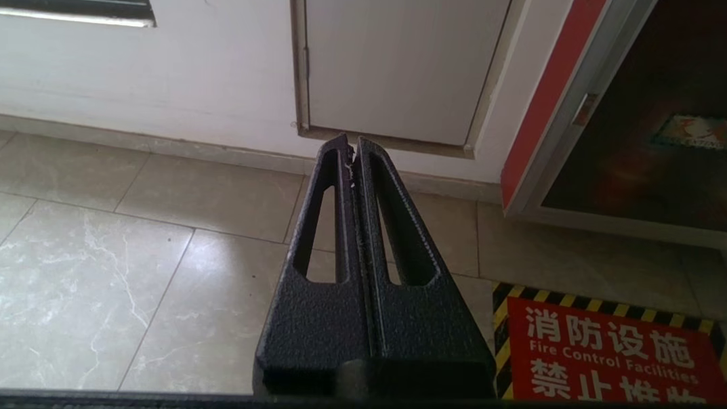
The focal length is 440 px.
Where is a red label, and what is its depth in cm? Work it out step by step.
Location: (590, 355)
Edge pixels: (510, 348), (713, 352)
Size in the image = √((713 - 510)² + (352 - 348)²) = 203 px
Physical size ≈ 52.0 cm
Distance from the camera = focal length · physical size / size in the image = 440 · 52.0 / 203 = 112.7 cm
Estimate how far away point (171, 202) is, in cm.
147.2
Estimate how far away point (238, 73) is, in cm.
131.1
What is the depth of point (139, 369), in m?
1.125
